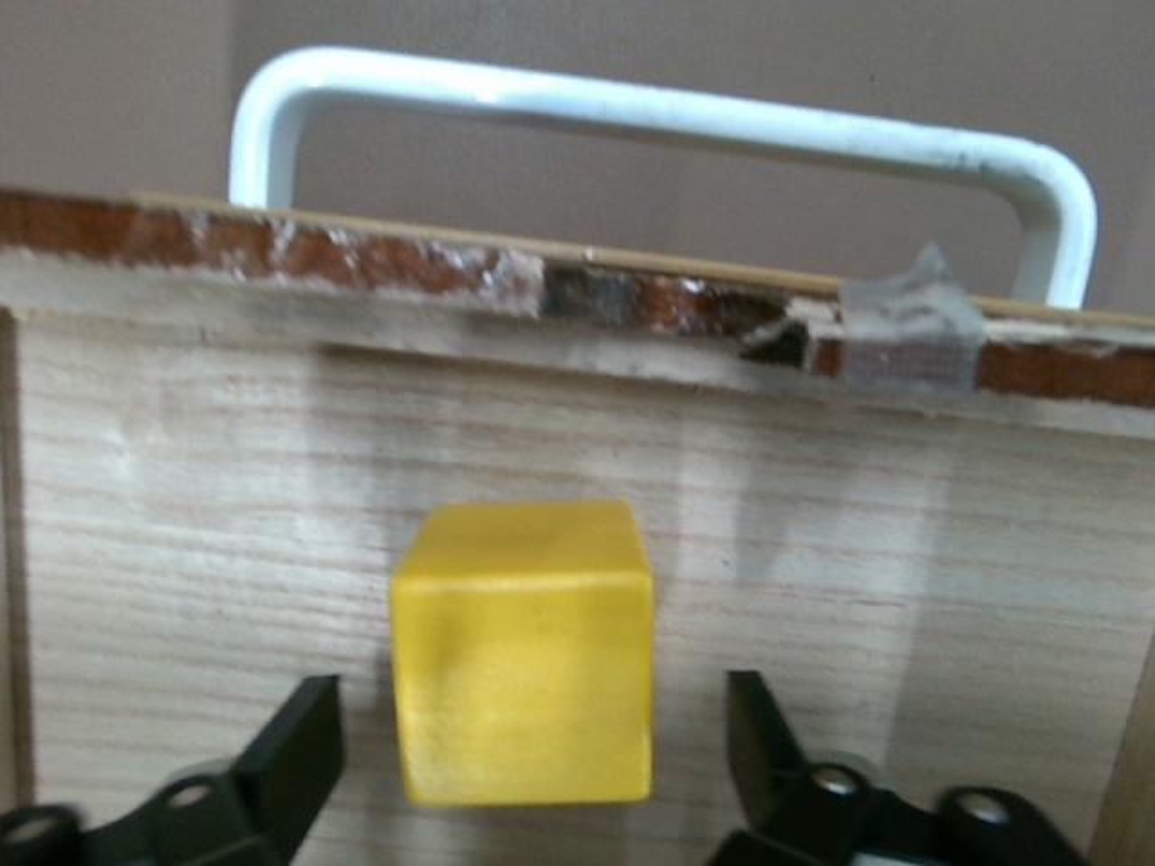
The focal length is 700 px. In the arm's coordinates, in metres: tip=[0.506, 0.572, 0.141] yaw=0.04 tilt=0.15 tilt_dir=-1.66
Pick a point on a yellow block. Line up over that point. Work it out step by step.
Yellow block: pixel (526, 652)
Going straight down, the gripper lands at: (535, 690)
Gap right in the picture ≈ 0.001 m
Gap up in the picture ≈ 0.026 m
Picture right, in the arm's axes = (cos(yaw), sin(yaw)) = (cos(0.04), sin(0.04)) = (0.999, 0.040)
Picture up, in the arm's axes = (-sin(yaw), cos(yaw)) = (-0.040, 0.999)
Move = gap right × picture right + gap up × picture up = 0.001 × (0.999, 0.040) + 0.026 × (-0.040, 0.999) = (0.000, 0.026) m
Goal = tip + move = (0.506, 0.572) + (0.000, 0.026) = (0.506, 0.598) m
Length of the move = √(0.000² + 0.026²) = 0.026 m
Lined up before moving (within 0.02 m)? 0.026 ≥ 0.02, so no
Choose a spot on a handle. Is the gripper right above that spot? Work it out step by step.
Handle: pixel (668, 112)
Going straight down, the gripper lands at: (535, 690)
Gap right in the picture ≈ 0.029 m
Gap up in the picture ≈ 0.123 m
Picture right, in the arm's axes = (cos(yaw), sin(yaw)) = (cos(0.04), sin(0.04)) = (0.999, 0.040)
Picture up, in the arm's axes = (-sin(yaw), cos(yaw)) = (-0.040, 0.999)
Move = gap right × picture right + gap up × picture up = 0.029 × (0.999, 0.040) + 0.123 × (-0.040, 0.999) = (0.024, 0.124) m
Goal = tip + move = (0.506, 0.572) + (0.024, 0.124) = (0.530, 0.696) m
Length of the move = √(0.024² + 0.124²) = 0.126 m
Lined up (within 0.02 m)? 0.126 ≥ 0.02, so no
